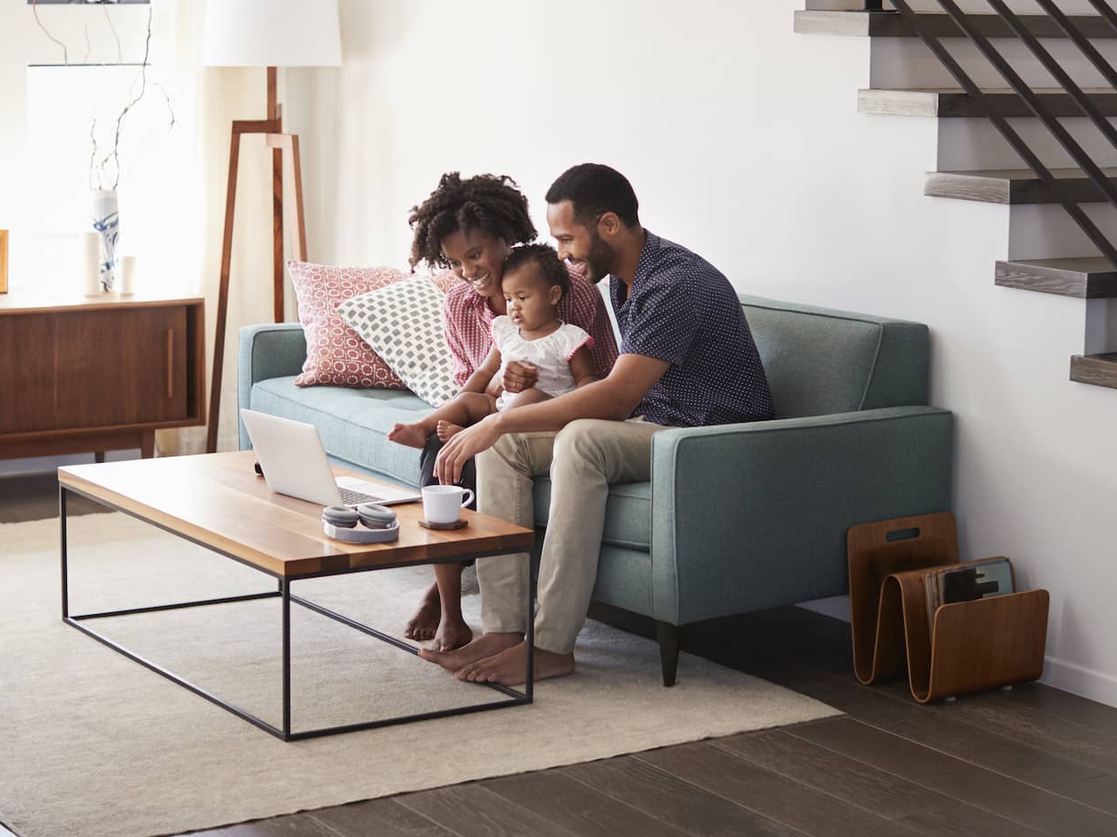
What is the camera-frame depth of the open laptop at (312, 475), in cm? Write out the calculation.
Opposite edges: (254, 454), (419, 495)
Real size parallel to the image plane ~ 35.2 cm
Size in pixels = sqrt((419 - 254)**2 + (495 - 454)**2) = 170 px
Focal length ~ 1740 px
Distance = focal length * real size / size in pixels = 1740 * 35.2 / 170 = 360.3 cm
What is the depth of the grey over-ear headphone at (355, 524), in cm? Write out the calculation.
Opposite edges: (322, 526), (398, 522)
Real size parallel to the image plane ~ 14.4 cm
Size in pixels = sqrt((398 - 322)**2 + (526 - 522)**2) = 76 px
Distance = focal length * real size / size in pixels = 1740 * 14.4 / 76 = 329.7 cm
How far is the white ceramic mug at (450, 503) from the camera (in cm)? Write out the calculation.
Opposite edges: (421, 499), (473, 499)
Real size parallel to the image plane ~ 10.1 cm
Size in pixels = 473 - 421 = 52 px
Distance = focal length * real size / size in pixels = 1740 * 10.1 / 52 = 338.0 cm
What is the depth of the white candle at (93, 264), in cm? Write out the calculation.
Opposite edges: (92, 230), (92, 297)
Real size parallel to the image plane ~ 21.6 cm
Size in pixels = 297 - 230 = 67 px
Distance = focal length * real size / size in pixels = 1740 * 21.6 / 67 = 561.0 cm
